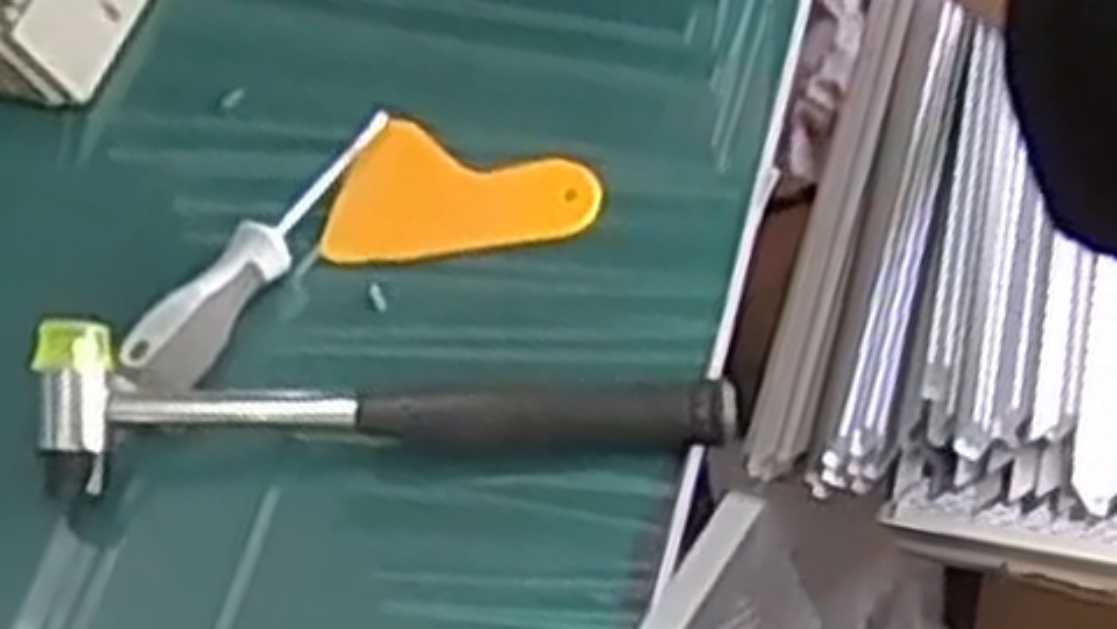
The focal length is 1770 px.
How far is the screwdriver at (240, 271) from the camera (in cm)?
68.7
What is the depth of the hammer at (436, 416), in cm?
63.7
